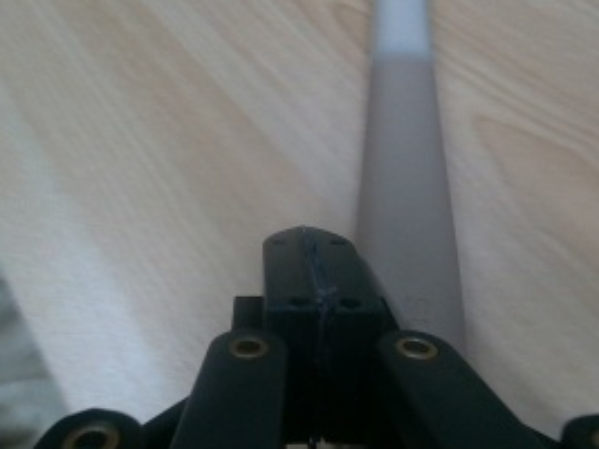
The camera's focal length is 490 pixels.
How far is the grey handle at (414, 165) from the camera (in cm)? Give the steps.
True span ≈ 2.0 cm
Edge pixels: (363, 171), (445, 162)
Span in pixels = √((445 − 363)² + (171 − 162)²) = 82 px
Depth = focal length × true span / span in pixels = 490 × 2.0 / 82 = 12.0 cm
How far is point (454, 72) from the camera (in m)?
0.14
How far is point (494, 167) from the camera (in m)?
0.12
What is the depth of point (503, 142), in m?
0.13
